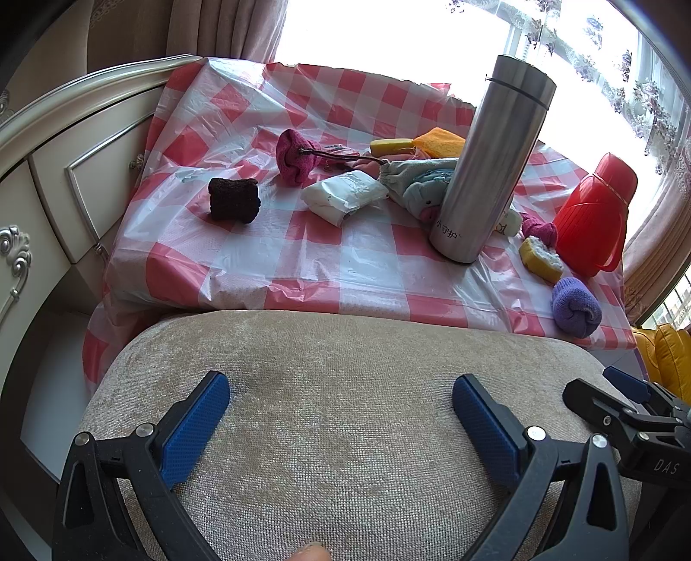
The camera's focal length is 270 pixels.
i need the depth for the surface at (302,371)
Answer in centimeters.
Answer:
11.9 cm
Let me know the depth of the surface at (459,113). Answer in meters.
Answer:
0.516 m
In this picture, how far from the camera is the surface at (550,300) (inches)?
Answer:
10.2 in
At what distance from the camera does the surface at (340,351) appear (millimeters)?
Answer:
132 mm
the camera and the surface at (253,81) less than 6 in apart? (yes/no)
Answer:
no
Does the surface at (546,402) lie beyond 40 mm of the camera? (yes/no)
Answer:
yes
